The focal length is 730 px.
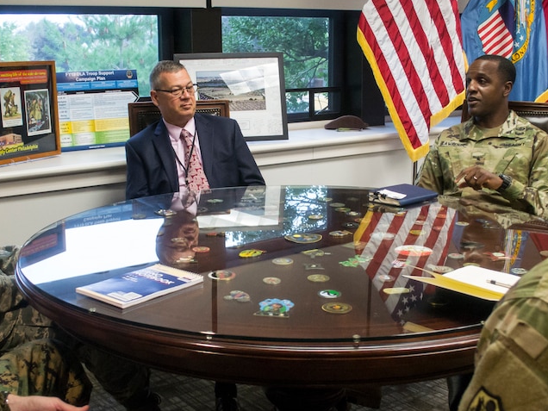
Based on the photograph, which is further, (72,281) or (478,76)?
(478,76)

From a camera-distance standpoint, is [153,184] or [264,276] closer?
[264,276]

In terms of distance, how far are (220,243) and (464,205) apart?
983 millimetres

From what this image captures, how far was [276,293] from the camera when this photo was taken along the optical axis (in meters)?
1.62

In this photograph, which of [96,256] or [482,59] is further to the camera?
[482,59]

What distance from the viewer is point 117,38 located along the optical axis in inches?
156

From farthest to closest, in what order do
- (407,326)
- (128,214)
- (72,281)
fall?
(128,214), (72,281), (407,326)

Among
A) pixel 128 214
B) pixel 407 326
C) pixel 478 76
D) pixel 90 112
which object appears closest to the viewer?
pixel 407 326

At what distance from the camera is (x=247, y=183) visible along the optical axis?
11.2 ft

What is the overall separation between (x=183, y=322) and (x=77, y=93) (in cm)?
259

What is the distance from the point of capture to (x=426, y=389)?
292 cm

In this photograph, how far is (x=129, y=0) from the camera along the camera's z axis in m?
3.71

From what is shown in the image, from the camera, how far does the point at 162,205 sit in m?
2.65

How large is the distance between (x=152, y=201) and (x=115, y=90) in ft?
4.44

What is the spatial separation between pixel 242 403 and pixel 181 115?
127 centimetres

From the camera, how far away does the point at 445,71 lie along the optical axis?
4.36 m

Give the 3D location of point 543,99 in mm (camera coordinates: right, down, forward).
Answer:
(1690, -666, 4633)

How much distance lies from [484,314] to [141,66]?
9.83ft

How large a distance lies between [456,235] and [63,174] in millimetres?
1912

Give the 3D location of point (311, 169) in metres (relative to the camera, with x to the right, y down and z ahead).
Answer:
(0.21, -0.21, 4.17)

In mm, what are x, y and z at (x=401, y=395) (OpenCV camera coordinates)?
(498, 739, 2869)

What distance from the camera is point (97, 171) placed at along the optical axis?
341cm

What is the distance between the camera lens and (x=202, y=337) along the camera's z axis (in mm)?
1394
